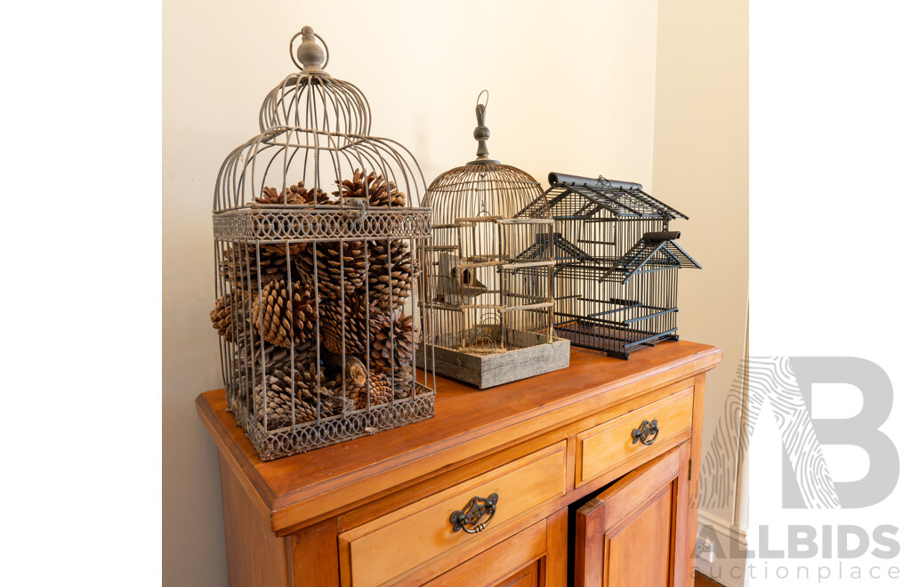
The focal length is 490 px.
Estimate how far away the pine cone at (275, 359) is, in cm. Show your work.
Opposite edges: (235, 357), (316, 358)
Actual span ≈ 11.2 cm
Apparent span = √((316 − 235)² + (358 − 357)²) = 81 px
Distance = focal length × actual span ÷ apparent span = 490 × 11.2 ÷ 81 = 67.8 cm
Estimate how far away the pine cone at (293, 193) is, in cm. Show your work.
Opposite edges: (254, 200), (331, 200)
Actual span ≈ 10.7 cm
Apparent span = 331 − 254 = 77 px
Distance = focal length × actual span ÷ apparent span = 490 × 10.7 ÷ 77 = 68.1 cm
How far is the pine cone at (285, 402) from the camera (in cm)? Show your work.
Opposite edges: (253, 397), (314, 397)
Actual span ≈ 7.9 cm
Apparent span = 314 − 253 = 61 px
Distance = focal length × actual span ÷ apparent span = 490 × 7.9 ÷ 61 = 63.5 cm
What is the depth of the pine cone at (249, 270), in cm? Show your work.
Opposite edges: (219, 267), (287, 267)
Actual span ≈ 9.4 cm
Apparent span = 287 − 219 = 68 px
Distance = focal length × actual span ÷ apparent span = 490 × 9.4 ÷ 68 = 67.7 cm
